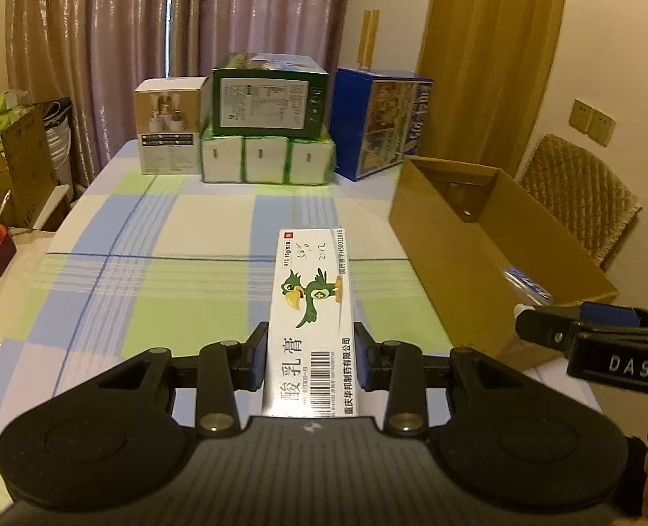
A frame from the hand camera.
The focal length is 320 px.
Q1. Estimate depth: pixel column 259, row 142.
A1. About 55 centimeters.

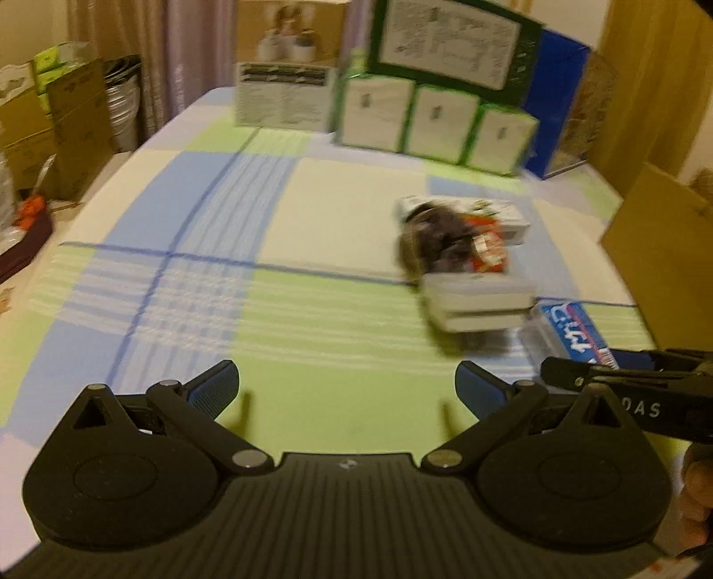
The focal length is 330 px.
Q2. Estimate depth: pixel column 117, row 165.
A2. About 93 centimeters.

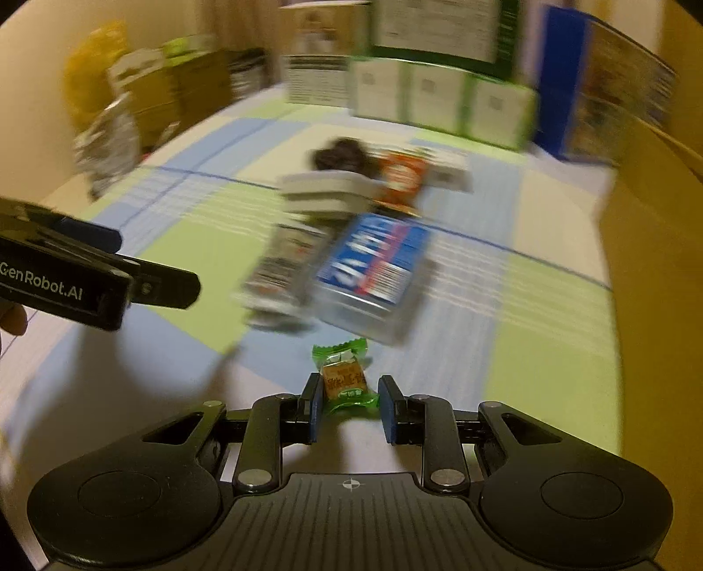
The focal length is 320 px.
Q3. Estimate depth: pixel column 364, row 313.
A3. About 18 centimeters.

